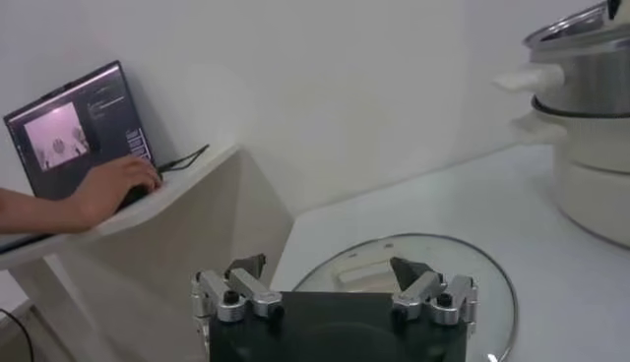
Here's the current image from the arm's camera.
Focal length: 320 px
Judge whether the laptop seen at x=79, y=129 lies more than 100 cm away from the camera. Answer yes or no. no
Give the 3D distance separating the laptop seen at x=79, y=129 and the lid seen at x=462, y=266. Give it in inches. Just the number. 30.9
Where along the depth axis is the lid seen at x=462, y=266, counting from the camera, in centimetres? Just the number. 38.6
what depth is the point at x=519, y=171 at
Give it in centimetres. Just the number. 53.2
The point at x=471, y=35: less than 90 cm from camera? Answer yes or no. yes
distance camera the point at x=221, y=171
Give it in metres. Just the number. 0.722
